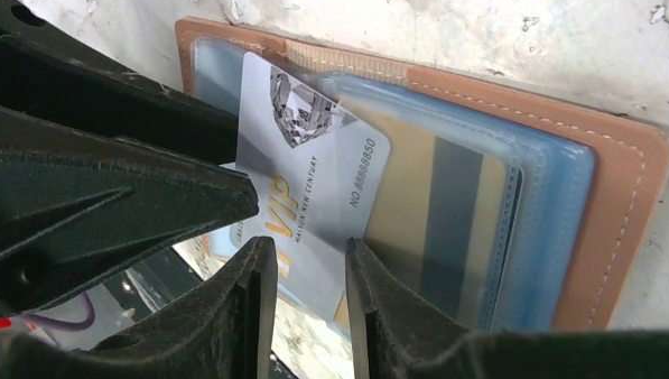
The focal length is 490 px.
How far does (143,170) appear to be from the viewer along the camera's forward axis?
12.9 cm

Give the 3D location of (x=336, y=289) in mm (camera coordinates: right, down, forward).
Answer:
(1, 34, 165)

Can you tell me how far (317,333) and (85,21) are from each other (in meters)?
0.19

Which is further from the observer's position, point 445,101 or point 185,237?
point 185,237

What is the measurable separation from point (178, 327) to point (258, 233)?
9.5cm

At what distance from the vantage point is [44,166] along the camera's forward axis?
0.395ft

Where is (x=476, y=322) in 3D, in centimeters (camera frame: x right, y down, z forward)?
(3.7, 3.5, 12.8)

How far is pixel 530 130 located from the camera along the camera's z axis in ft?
0.34

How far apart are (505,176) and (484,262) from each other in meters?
0.02

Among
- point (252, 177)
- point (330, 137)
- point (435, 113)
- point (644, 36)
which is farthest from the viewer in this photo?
point (252, 177)

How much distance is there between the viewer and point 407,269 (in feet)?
0.46

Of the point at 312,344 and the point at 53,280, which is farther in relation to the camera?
the point at 312,344

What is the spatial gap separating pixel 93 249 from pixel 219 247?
6.6cm

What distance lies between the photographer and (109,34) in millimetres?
224

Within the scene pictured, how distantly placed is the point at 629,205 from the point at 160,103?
129 mm

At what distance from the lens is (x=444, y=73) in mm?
114

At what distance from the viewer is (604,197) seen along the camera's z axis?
0.10 meters

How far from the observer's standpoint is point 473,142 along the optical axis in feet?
0.37

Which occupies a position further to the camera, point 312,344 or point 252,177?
point 312,344

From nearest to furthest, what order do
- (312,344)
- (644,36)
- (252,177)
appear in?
(644,36), (252,177), (312,344)

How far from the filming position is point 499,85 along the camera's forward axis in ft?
0.35

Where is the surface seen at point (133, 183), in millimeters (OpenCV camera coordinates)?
(-54, -2, 131)

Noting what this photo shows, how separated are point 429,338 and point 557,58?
62mm
